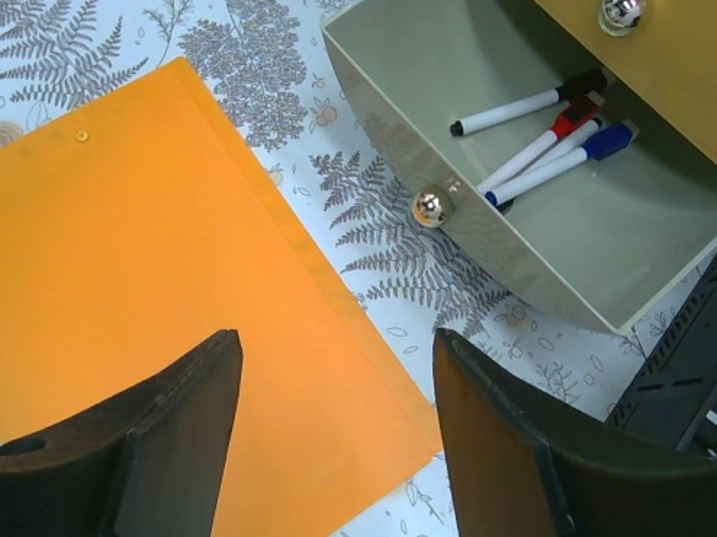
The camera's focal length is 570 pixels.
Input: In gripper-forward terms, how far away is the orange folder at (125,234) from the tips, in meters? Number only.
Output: 0.166
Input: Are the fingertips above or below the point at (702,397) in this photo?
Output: above
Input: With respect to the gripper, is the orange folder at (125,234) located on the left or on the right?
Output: left
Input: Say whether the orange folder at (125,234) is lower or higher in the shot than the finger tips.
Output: higher
